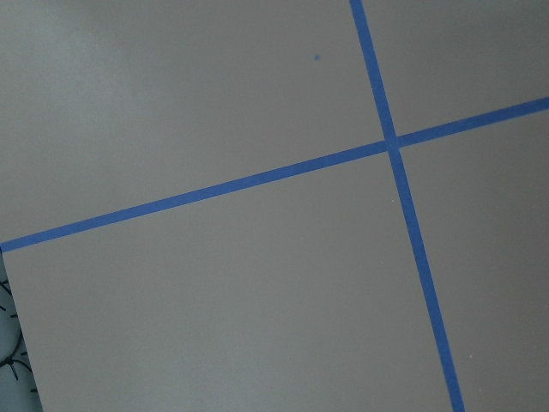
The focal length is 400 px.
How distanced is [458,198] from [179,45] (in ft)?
0.94

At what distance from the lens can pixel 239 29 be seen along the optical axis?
363mm

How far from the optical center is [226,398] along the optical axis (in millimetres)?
383

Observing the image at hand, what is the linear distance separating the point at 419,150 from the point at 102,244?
0.31 m

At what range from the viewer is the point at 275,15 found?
0.36 meters

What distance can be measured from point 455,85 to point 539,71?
0.07 m

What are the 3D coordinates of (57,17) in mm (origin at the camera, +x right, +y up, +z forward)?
(-211, 185, 386)

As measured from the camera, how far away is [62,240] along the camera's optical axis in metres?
0.40

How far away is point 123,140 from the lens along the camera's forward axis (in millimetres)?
383

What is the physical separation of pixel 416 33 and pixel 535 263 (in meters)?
0.22

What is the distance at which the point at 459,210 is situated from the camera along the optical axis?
345mm

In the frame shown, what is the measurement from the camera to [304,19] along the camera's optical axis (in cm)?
35.4

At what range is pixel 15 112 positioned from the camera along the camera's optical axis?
15.64 inches

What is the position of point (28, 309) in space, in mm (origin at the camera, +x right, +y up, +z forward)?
(-252, -104, 407)

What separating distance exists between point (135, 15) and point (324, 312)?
13.01 inches

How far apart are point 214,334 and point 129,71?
0.26 meters

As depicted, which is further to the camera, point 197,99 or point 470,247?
point 197,99

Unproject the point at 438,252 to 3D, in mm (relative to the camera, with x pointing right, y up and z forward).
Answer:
(144, -40, 349)

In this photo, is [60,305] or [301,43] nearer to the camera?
[301,43]

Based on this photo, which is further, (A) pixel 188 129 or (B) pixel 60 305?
(B) pixel 60 305

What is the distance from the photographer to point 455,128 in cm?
34.2
